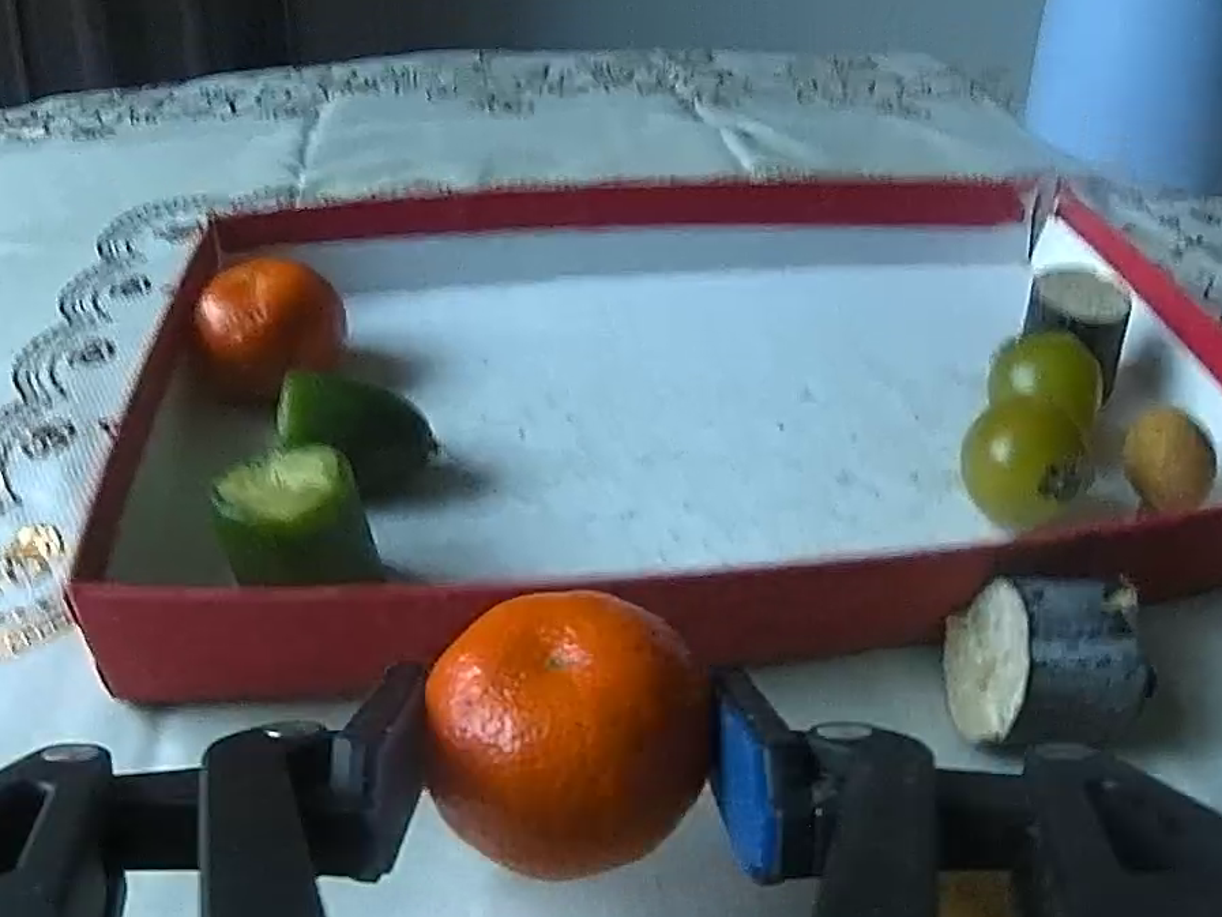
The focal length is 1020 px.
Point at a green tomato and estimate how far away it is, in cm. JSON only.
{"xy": [1026, 463], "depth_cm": 23.1}
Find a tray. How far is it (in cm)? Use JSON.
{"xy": [702, 402], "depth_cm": 29.4}
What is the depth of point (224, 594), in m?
0.18
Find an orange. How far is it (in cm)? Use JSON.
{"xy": [566, 709], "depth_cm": 12.3}
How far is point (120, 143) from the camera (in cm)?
49.7
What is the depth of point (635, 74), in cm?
59.8
